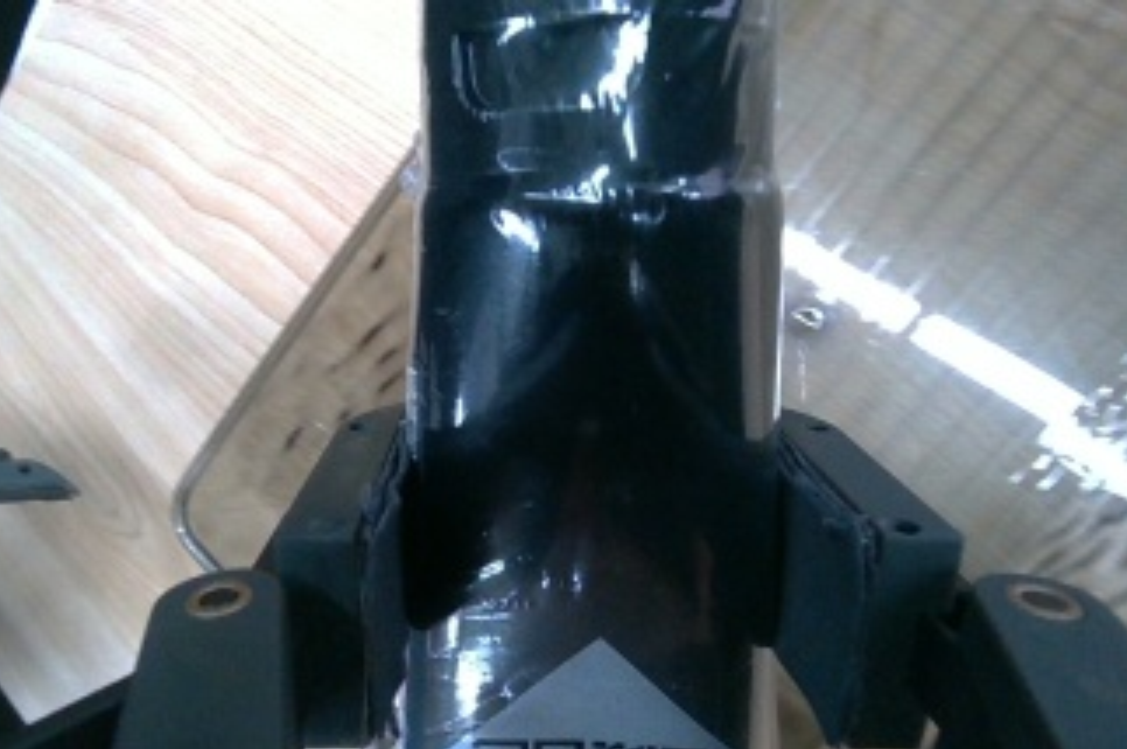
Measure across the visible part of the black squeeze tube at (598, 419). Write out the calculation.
Actual span ≈ 4.0 cm
Endpoints: (408, 418), (771, 421)
Span in the image = √((771 − 408)² + (421 − 418)²) = 363 px
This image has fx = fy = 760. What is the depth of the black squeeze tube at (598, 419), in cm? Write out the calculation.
Depth = focal length × actual span / span in the image = 760 × 4.0 / 363 = 8.4 cm
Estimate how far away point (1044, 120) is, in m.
0.18
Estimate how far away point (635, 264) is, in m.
0.08
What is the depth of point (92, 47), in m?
0.30
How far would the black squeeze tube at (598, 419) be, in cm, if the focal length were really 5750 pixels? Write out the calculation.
Depth = focal length × actual span / span in the image = 5750 × 4.0 / 363 = 63.4 cm
